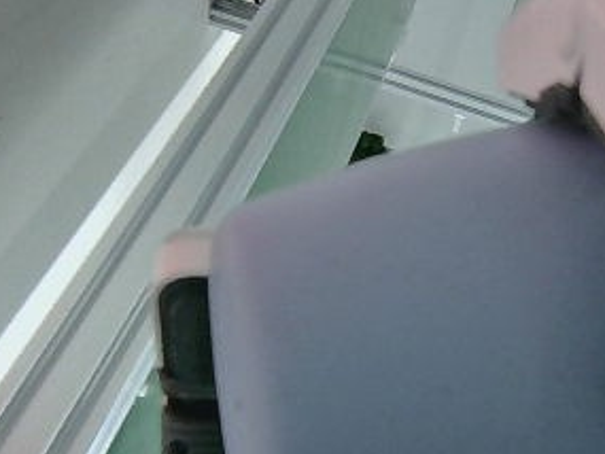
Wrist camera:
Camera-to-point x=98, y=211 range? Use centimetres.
~94.6 centimeters
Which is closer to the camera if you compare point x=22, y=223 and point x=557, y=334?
Point x=557, y=334
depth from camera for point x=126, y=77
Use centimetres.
~92.2 centimeters
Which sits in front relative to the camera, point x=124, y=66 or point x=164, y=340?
Point x=164, y=340
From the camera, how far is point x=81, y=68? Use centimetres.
~81.1 centimeters
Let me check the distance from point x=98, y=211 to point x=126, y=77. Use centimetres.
~12.6 centimeters
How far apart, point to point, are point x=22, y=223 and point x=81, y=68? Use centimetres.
~13.1 centimeters
